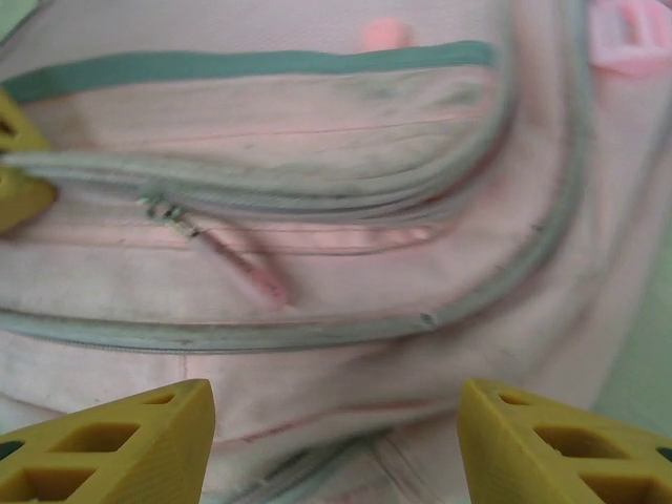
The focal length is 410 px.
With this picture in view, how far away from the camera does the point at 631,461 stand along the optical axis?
61 millimetres

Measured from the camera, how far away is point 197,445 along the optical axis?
0.086 m

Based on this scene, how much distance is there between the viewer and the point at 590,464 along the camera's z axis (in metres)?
0.060

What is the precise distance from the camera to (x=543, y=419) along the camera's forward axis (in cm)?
7.3

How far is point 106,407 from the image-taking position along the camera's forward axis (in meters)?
0.076

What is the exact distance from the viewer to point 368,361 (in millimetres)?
145

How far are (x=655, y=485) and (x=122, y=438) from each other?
0.278 feet

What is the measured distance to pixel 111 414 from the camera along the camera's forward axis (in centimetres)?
7.4

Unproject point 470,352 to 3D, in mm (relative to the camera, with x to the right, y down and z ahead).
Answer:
(46, 35, 143)

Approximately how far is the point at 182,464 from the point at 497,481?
0.194 ft

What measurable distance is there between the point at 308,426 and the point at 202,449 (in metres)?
0.057

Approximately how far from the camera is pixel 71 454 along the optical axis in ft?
0.203

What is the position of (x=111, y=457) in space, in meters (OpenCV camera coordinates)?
(-0.034, 0.031, 0.061)

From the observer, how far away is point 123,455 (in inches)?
2.43

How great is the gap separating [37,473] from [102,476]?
11mm

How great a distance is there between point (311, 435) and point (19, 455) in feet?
0.304

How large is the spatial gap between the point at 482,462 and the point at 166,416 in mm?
62

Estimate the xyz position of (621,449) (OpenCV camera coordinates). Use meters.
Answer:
(0.044, 0.031, 0.064)

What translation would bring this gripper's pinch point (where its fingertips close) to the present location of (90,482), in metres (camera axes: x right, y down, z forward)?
(-0.035, -0.004, -0.038)
